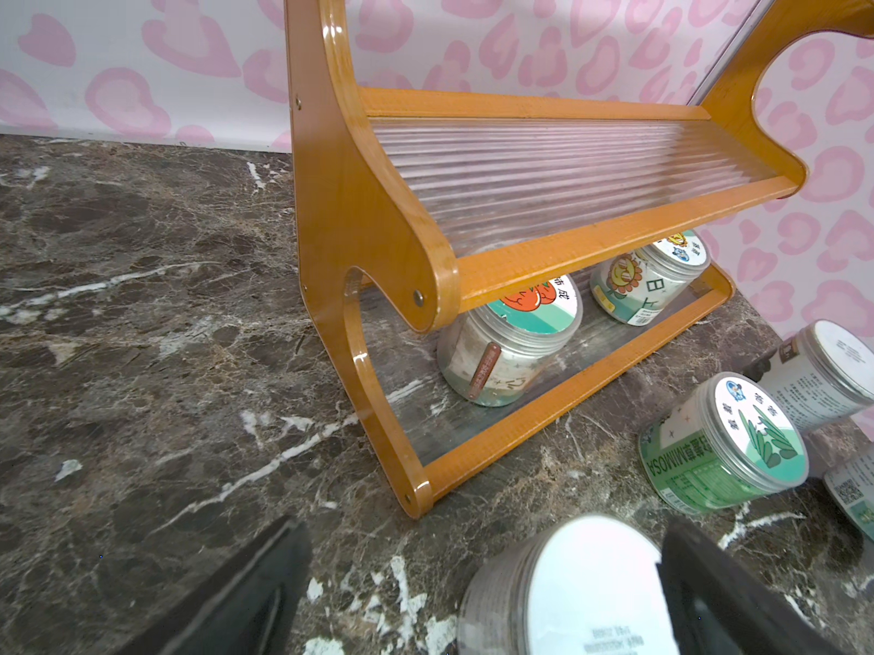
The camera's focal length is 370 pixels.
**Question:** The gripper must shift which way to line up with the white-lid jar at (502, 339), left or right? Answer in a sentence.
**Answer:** To line up with the white-lid jar at (502, 339), the gripper must shift right.

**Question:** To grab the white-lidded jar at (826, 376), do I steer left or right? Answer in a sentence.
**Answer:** Horizontally, the white-lidded jar at (826, 376) is offset from the gripper to the right.

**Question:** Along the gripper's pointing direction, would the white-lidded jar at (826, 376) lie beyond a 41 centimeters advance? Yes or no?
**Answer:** No

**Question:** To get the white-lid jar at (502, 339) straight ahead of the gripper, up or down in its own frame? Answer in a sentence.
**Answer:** In the gripper's own frame, pointing straight at the white-lid jar at (502, 339) requires the gripper to move down.

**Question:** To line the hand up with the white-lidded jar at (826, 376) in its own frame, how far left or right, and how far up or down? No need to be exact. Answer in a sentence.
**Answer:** In the gripper's frame, pointing the fingers straight at the white-lidded jar at (826, 376) calls for a shift of 32 centimeters to the right and 10 centimeters down.

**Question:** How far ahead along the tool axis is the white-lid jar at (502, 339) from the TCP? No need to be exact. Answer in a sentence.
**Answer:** Counting only the direction the gripper points, the white-lid jar at (502, 339) is ahead of the jaw tips by 14 centimeters.

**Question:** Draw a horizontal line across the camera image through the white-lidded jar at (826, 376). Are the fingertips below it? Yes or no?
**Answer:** Yes.

